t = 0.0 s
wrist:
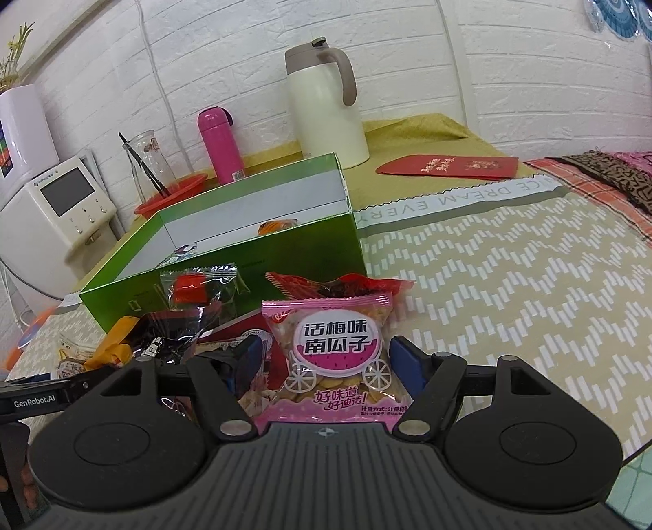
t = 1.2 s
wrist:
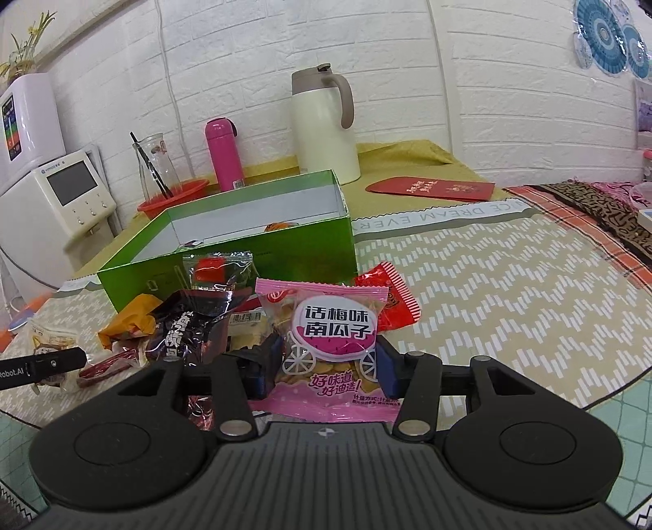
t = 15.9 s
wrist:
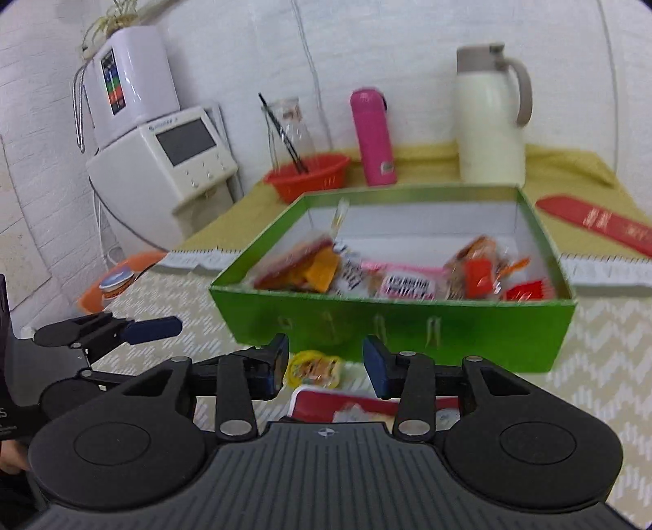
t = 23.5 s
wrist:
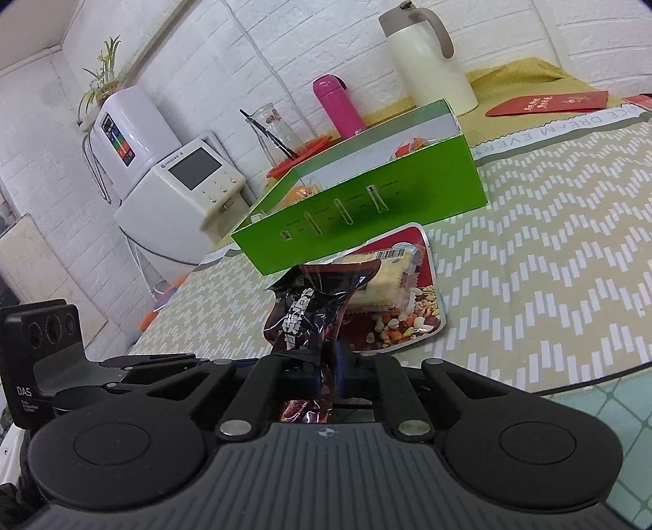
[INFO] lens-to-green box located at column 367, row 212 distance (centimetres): 27.9
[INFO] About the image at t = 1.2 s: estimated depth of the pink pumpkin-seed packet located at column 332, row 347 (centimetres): 12.6
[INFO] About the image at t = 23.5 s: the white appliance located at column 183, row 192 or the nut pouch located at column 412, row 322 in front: nut pouch
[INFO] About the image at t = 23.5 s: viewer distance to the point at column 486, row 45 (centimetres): 47.1
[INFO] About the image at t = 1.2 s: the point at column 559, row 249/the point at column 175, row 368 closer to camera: point at column 175, row 368
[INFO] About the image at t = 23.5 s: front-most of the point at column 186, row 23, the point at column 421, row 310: point at column 421, row 310
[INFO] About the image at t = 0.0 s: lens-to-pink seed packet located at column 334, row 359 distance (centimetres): 14.0
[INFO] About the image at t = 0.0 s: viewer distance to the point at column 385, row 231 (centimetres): 30.6
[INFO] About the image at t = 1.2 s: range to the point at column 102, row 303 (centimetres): 34.7
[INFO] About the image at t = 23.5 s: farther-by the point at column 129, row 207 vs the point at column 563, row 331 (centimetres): 71.6
